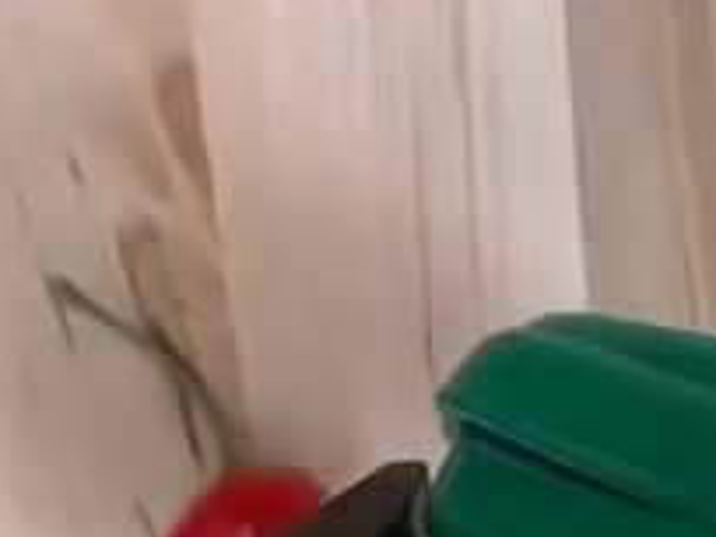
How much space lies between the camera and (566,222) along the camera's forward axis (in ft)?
0.448

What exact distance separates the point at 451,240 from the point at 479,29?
1.00 inches

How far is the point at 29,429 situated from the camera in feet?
0.524

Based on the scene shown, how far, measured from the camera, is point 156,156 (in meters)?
0.147

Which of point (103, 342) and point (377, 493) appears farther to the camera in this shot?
point (103, 342)

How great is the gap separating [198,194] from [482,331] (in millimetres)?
38

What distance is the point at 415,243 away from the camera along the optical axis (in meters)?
0.142

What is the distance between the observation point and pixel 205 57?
0.143 meters

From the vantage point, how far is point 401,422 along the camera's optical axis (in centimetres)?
14.7

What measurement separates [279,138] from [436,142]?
1.9cm

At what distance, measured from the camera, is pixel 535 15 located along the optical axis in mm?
132

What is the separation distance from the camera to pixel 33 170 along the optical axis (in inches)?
5.96

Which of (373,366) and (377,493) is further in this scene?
(373,366)

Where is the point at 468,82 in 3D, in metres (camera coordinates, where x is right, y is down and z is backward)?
(0.013, -0.022, -0.136)

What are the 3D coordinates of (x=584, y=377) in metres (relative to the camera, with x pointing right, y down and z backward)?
(0.019, 0.009, -0.094)

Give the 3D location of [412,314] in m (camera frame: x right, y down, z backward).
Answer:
(0.007, 0.006, -0.144)

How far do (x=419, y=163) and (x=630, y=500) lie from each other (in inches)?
2.48

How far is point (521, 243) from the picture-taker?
0.454 ft
